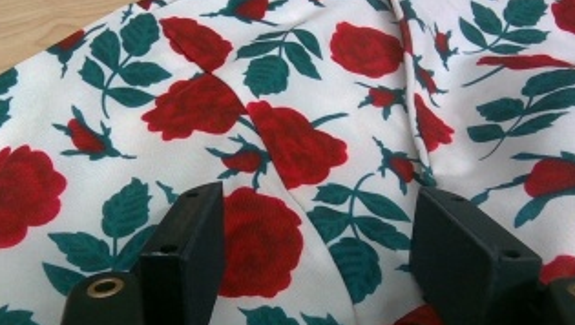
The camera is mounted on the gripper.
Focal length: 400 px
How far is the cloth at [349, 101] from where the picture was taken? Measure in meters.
approx. 0.145 meters
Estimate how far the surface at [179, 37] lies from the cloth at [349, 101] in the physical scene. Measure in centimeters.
approx. 6.7 centimeters
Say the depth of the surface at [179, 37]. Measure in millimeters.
approx. 150 millimeters
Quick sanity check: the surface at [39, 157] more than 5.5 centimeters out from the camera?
yes
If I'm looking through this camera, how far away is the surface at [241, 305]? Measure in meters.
approx. 0.095 meters
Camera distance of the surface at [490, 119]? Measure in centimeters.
approx. 13.3 centimeters
